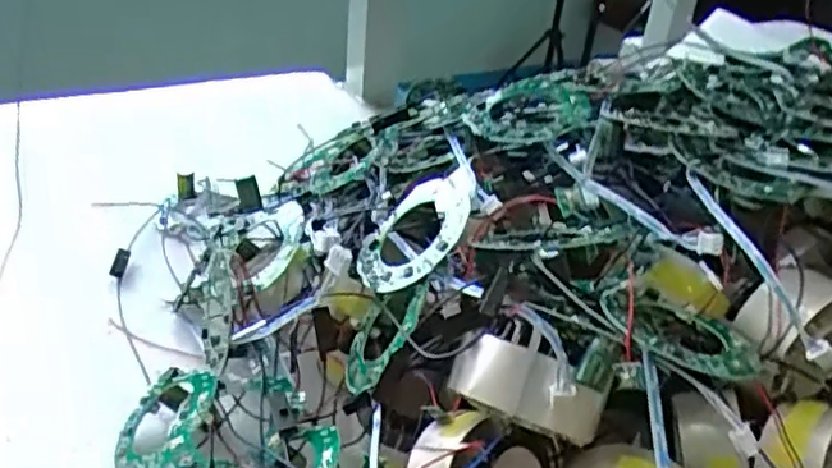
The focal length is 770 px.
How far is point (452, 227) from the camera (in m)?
0.364
